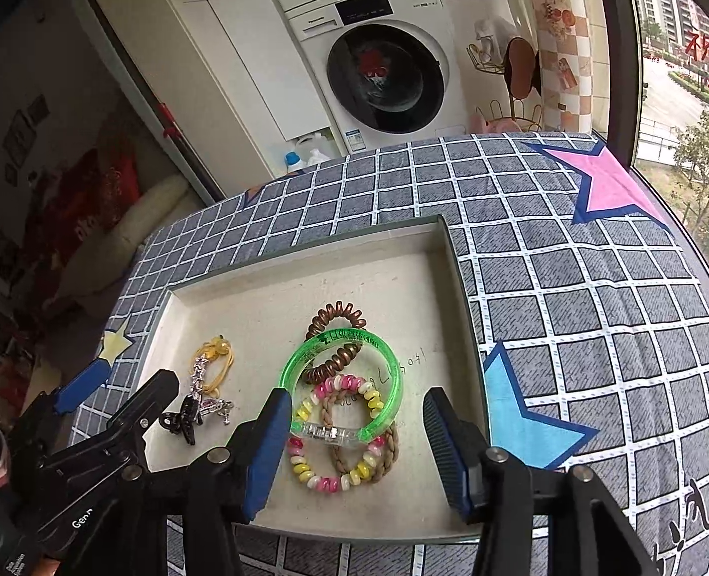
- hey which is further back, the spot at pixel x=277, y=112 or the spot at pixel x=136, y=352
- the spot at pixel x=277, y=112
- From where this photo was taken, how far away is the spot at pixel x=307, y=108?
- 1217 millimetres
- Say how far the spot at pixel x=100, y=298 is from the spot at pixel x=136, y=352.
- 1318 millimetres
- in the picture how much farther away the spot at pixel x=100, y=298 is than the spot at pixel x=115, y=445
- 1069 millimetres
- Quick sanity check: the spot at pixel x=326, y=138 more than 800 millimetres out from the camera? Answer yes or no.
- yes
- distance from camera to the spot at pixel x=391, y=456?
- 151 millimetres
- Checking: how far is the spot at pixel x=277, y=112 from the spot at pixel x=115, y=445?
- 1459 millimetres
